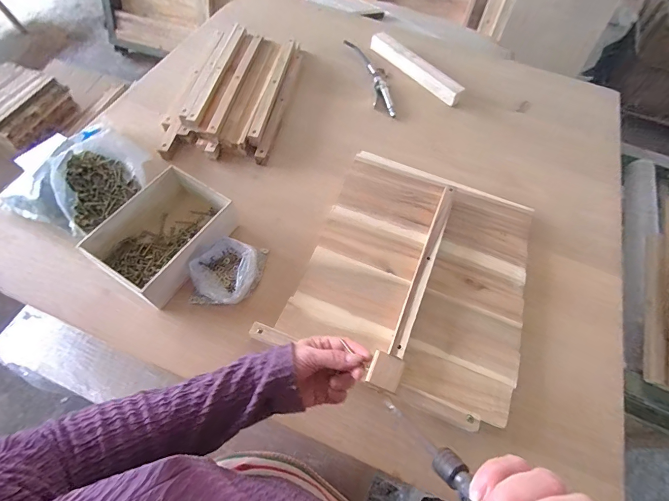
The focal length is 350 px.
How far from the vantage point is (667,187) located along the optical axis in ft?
2.961

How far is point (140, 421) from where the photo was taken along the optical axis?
332mm

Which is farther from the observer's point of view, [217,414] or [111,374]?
[111,374]

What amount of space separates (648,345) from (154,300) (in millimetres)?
876

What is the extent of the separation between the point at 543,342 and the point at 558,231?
0.223 meters

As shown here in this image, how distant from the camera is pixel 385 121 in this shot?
2.520ft

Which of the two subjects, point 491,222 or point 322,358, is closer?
point 322,358

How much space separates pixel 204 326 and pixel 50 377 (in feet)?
0.861

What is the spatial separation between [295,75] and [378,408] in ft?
2.367

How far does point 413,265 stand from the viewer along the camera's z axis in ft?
1.923

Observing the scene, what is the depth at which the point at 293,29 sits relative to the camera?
0.910 meters

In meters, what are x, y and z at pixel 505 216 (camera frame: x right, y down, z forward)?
(0.313, -0.063, 0.632)

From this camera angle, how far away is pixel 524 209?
2.126 feet

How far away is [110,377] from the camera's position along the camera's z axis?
54.8cm

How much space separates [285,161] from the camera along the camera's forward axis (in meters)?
0.683

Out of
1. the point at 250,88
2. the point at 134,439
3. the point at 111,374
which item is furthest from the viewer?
the point at 250,88

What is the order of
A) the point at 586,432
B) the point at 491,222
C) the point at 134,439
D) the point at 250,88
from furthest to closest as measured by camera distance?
the point at 250,88 → the point at 491,222 → the point at 586,432 → the point at 134,439

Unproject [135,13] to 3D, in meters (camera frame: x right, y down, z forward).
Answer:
(-1.126, -1.343, 1.959)

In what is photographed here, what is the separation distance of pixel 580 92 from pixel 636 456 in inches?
49.77

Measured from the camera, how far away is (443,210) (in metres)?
0.614

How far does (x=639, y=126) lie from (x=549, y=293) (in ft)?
6.862

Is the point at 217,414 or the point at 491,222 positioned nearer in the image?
the point at 217,414

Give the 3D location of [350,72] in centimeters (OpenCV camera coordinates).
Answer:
(3.9, -43.0, 83.2)
